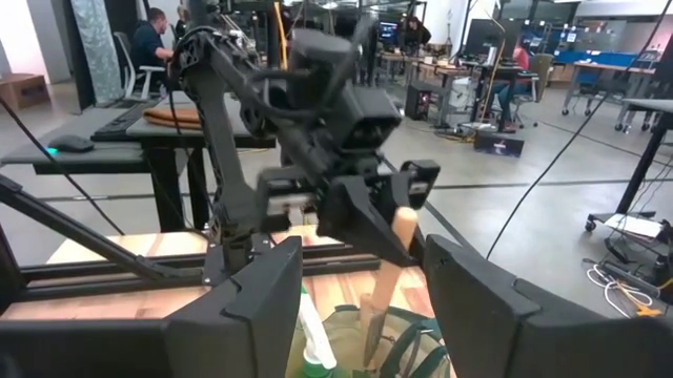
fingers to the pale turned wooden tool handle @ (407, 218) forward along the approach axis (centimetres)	13.3
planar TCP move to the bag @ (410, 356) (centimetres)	right: 7.4, down: 24.8
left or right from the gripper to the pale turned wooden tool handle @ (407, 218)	right
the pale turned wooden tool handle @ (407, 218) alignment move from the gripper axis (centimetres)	right: 4.4, down: 5.2
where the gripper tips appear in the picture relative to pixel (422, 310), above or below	above
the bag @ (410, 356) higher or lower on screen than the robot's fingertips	lower
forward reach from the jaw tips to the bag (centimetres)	19.1
